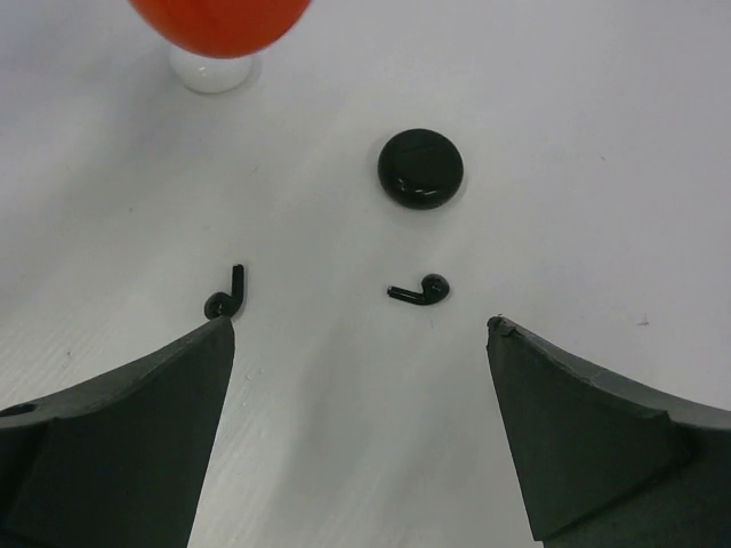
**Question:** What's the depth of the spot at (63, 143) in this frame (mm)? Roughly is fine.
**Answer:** Somewhere near 254 mm.

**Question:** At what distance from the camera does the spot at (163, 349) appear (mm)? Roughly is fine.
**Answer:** It's roughly 111 mm from the lens.

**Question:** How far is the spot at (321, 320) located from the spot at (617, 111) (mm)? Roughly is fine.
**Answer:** Close to 244 mm.

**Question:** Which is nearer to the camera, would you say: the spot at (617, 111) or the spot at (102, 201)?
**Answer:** The spot at (102, 201) is closest.

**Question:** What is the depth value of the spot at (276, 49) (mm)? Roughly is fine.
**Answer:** Around 292 mm.

